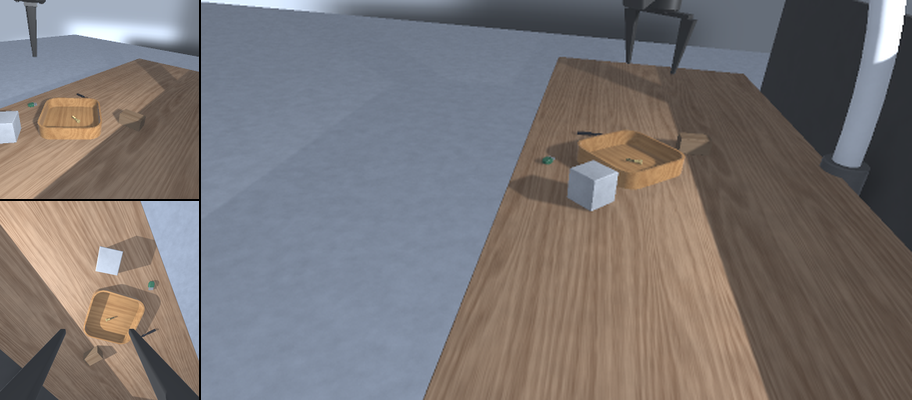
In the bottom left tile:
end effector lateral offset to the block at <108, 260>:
2.8 cm right
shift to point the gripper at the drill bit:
19.0 cm right; 16.3 cm down
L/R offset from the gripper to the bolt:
4.0 cm right
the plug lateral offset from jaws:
16.9 cm right
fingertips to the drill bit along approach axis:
20.8 cm
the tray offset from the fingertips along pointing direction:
21.3 cm
